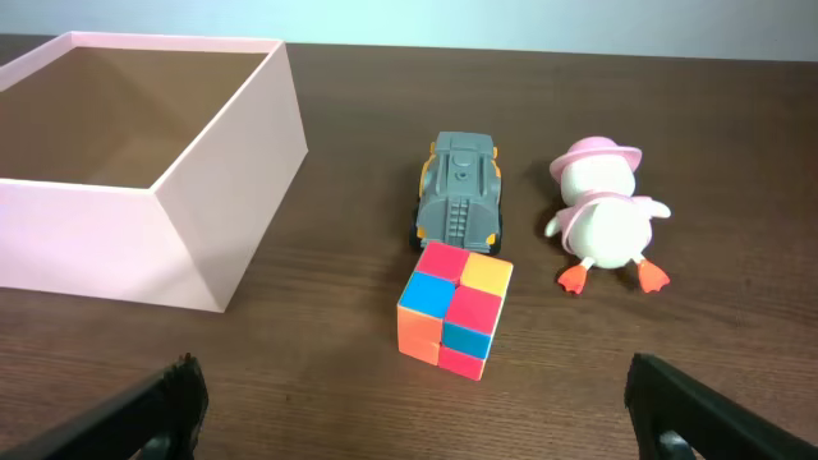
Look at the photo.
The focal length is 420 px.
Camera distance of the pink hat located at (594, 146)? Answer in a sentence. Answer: The camera is 30.9 centimeters from the pink hat located at (594, 146).
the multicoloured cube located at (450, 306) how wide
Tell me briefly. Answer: Looks like 5.0 centimeters.
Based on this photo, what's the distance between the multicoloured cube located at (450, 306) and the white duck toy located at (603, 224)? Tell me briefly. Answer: Best guess: 12.8 centimeters.
